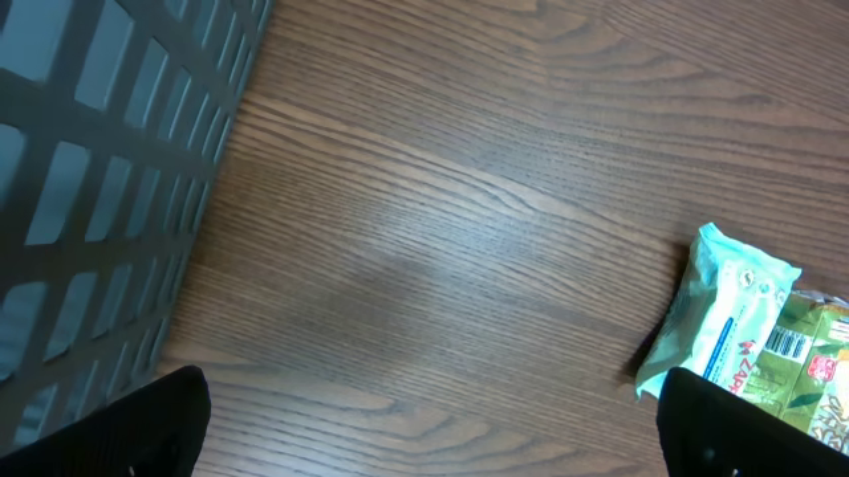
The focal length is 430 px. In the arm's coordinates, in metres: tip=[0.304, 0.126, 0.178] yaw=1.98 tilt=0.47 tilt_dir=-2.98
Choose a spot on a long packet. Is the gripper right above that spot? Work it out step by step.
Long packet: at (738, 280)
Going straight down, the gripper lands at: (389, 291)
Error right in the picture ≈ 0.222 m
Error up in the picture ≈ 0.009 m
Picture right, in the arm's axes = (cos(yaw), sin(yaw)) = (cos(1.98), sin(1.98)) = (-0.398, 0.917)
Picture up, in the arm's axes = (-sin(yaw), cos(yaw)) = (-0.917, -0.398)
Move = error right · picture right + error up · picture up = 0.222 · (-0.398, 0.917) + 0.009 · (-0.917, -0.398) = (-0.097, 0.200) m
Target = tip + move = (0.304, 0.126) + (-0.097, 0.200) = (0.207, 0.326) m
Distance to move = √((-0.097)² + 0.200²) = 0.222 m
Lined up (within 0.02 m)? 0.222 ≥ 0.02, so no
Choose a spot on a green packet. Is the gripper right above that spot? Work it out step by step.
Green packet: at (797, 388)
Going straight down, the gripper lands at: (389, 291)
Error right in the picture ≈ 0.276 m
Error up in the picture ≈ -0.066 m
Picture right, in the arm's axes = (cos(yaw), sin(yaw)) = (cos(1.98), sin(1.98)) = (-0.398, 0.917)
Picture up, in the arm's axes = (-sin(yaw), cos(yaw)) = (-0.917, -0.398)
Move = error right · picture right + error up · picture up = 0.276 · (-0.398, 0.917) + (-0.066) · (-0.917, -0.398) = (-0.049, 0.279) m
Target = tip + move = (0.304, 0.126) + (-0.049, 0.279) = (0.255, 0.405) m
Distance to move = √((-0.049)² + 0.279²) = 0.283 m
Lined up (within 0.02 m)? 0.283 ≥ 0.02, so no
